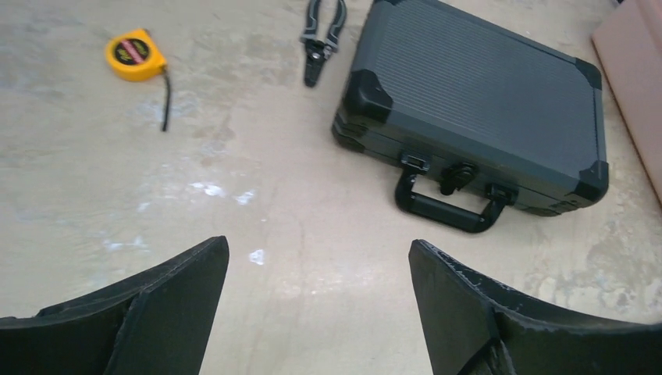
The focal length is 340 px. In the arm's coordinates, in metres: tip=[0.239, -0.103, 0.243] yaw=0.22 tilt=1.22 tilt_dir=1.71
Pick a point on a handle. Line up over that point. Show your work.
Handle: pixel (414, 203)
Spot straight below the gripper: (279, 290)
Error right in the image ~ 0.157 m
Error up in the image ~ 0.104 m
Image right, in the arm's axes = (cos(yaw), sin(yaw)) = (cos(0.22), sin(0.22)) = (0.976, 0.218)
Image up, in the arm's axes = (-sin(yaw), cos(yaw)) = (-0.218, 0.976)
Move = error right * image right + error up * image up = 0.157 * (0.976, 0.218) + 0.104 * (-0.218, 0.976) = (0.131, 0.136) m
Target = tip + move = (0.239, -0.103) + (0.131, 0.136) = (0.370, 0.033) m
Distance to move = sqrt(0.131**2 + 0.136**2) = 0.189 m
Lined up to begin with (within 0.02 m)? 0.189 >= 0.02, so no
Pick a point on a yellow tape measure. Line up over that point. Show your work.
Yellow tape measure: pixel (134, 58)
Spot straight below the gripper: (279, 290)
Error right in the image ~ -0.190 m
Error up in the image ~ 0.256 m
Image right, in the arm's axes = (cos(yaw), sin(yaw)) = (cos(0.22), sin(0.22)) = (0.976, 0.218)
Image up, in the arm's axes = (-sin(yaw), cos(yaw)) = (-0.218, 0.976)
Move = error right * image right + error up * image up = -0.190 * (0.976, 0.218) + 0.256 * (-0.218, 0.976) = (-0.241, 0.208) m
Target = tip + move = (0.239, -0.103) + (-0.241, 0.208) = (-0.002, 0.105) m
Distance to move = sqrt((-0.241)**2 + 0.208**2) = 0.318 m
Lined up to begin with (within 0.02 m)? 0.318 >= 0.02, so no
